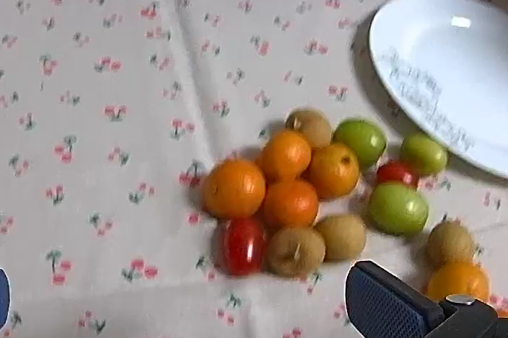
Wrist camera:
[request] Which one is more in the foreground, the white plate at (475,79) or the red tomato at (243,238)?
[reply] the red tomato
[request] Does the brown fruit at (295,251) surpass 2.4 inches in width?
[reply] no
[request] Depth reading at the brown fruit at (295,251)? Measure in inches.
[reply] 10.1 inches
